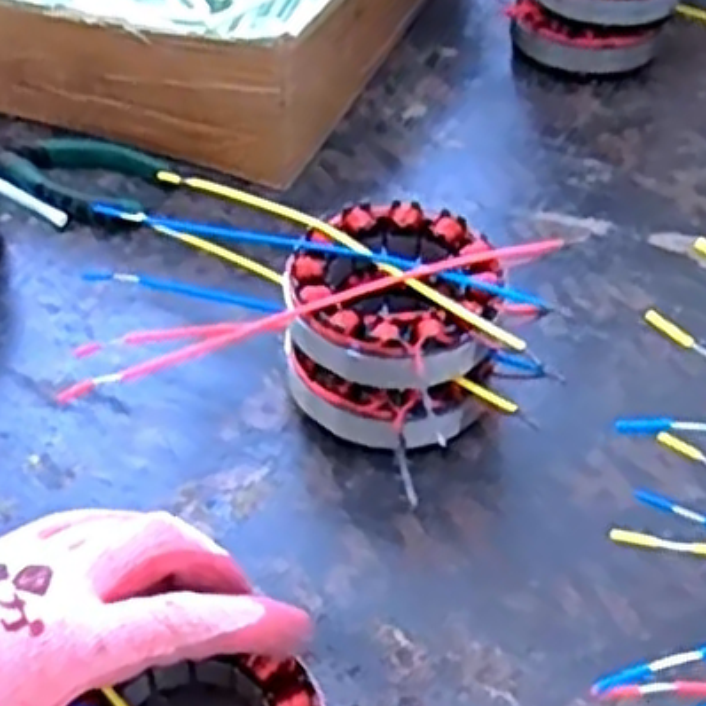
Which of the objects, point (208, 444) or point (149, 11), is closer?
point (208, 444)

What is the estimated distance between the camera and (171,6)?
1.824ft

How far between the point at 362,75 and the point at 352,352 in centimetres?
25.9

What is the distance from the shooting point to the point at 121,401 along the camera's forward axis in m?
0.481

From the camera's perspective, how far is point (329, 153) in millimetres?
598

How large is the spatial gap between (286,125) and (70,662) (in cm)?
31.6

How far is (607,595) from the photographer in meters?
0.427

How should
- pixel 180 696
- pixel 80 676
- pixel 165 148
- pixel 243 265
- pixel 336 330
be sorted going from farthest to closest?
pixel 165 148 → pixel 243 265 → pixel 336 330 → pixel 180 696 → pixel 80 676

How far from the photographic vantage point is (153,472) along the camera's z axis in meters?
0.458

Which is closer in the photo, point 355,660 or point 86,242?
point 355,660

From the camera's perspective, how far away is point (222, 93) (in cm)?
54.9

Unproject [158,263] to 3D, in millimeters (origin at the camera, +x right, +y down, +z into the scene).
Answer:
(-95, -44, 542)

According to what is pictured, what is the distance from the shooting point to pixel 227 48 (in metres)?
0.526

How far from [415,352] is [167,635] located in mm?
143

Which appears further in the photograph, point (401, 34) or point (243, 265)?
point (401, 34)

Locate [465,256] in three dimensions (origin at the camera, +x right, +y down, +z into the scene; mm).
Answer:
(44, -38, 448)

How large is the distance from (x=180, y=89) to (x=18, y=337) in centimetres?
15.3

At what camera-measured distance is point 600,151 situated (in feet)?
1.998

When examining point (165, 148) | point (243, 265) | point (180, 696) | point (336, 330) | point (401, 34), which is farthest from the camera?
point (401, 34)

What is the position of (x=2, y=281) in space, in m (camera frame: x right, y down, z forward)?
(-0.171, -0.035, 0.535)

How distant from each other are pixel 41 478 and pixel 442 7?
1.384 feet

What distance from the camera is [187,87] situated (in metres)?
0.559

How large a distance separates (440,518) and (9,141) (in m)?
0.314
